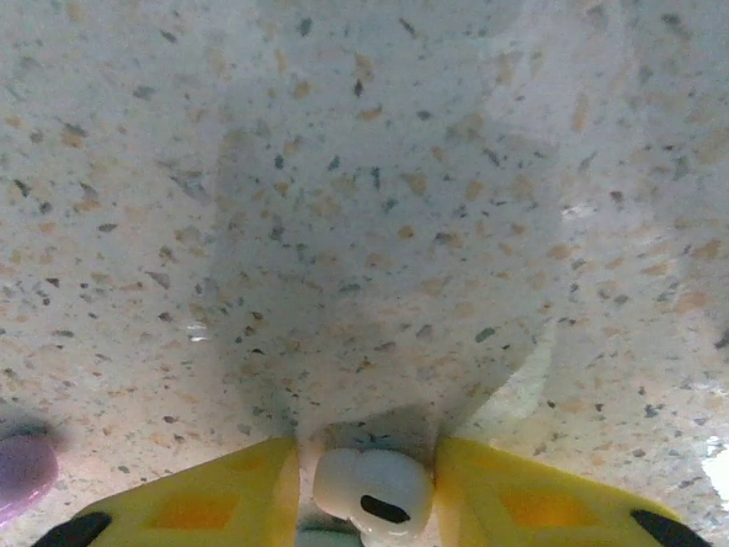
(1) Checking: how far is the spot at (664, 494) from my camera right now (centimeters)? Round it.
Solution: 9 centimeters
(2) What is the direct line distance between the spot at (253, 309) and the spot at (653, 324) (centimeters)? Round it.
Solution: 6 centimeters
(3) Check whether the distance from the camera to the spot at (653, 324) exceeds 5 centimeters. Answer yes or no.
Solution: yes
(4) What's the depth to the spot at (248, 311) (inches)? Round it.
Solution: 3 inches
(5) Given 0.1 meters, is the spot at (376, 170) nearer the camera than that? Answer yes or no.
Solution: yes
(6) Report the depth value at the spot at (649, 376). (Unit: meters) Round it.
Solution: 0.08 meters
